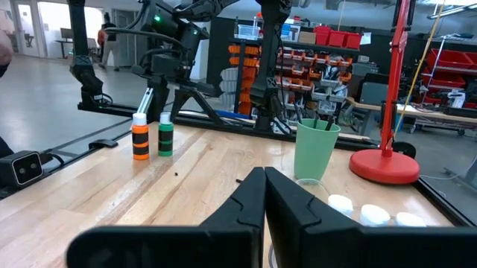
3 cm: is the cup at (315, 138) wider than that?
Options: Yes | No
Yes

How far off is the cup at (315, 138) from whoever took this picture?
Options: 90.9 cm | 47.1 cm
47.1 cm

